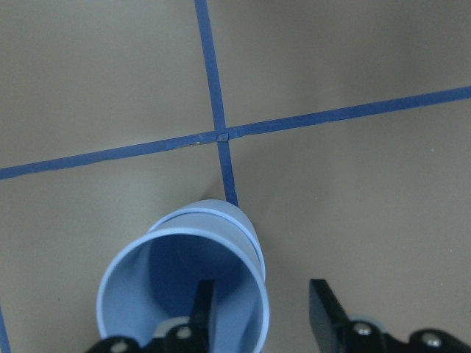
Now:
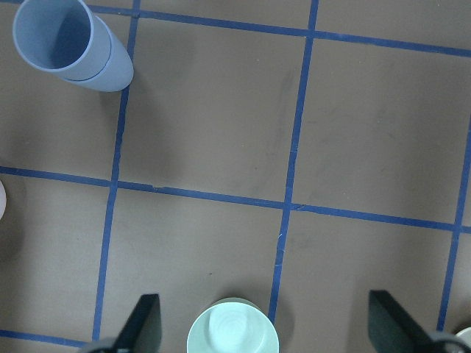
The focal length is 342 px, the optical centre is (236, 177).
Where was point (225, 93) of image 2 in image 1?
[394, 213]
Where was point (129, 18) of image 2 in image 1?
[214, 145]
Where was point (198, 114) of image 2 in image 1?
[360, 256]
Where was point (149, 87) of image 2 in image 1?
[275, 238]
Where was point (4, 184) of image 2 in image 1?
out of view
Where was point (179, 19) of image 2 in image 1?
[291, 125]
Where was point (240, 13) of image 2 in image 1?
[384, 87]
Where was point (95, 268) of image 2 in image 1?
out of view
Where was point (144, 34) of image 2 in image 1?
[244, 162]
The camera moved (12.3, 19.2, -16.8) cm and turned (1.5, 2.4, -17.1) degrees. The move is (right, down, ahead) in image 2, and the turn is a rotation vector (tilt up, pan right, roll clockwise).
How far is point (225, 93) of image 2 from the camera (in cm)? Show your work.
In image 1: (394, 213)
Lens distortion: small
Corrected for the turn = (394, 213) rotated by (-1.5, -2.4, 17.1) degrees = (359, 264)
Shift in y = 264 - 93 = 171 px
Pixels from centre = 264 - 177 = 87 px
Depth = (focal length × move down - pixels from centre × move ahead) / shift = (342 × 19.2 - 87 × (-16.8)) / 171 = (6566.4 - (-1461.6)) / 171 = 8028 / 171 = 46.9 cm
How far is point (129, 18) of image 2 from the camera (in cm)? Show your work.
In image 1: (214, 145)
Lens distortion: small
Corrected for the turn = (214, 145) rotated by (-1.5, -2.4, 17.1) degrees = (209, 147)
Shift in y = 147 - 18 = 129 px
Pixels from centre = 147 - 177 = -30 px
Depth = (focal length × move down - pixels from centre × move ahead) / shift = (342 × 19.2 - (-30) × (-16.8)) / 129 = (6566.4 - 504) / 129 = 6062.4 / 129 = 47.0 cm
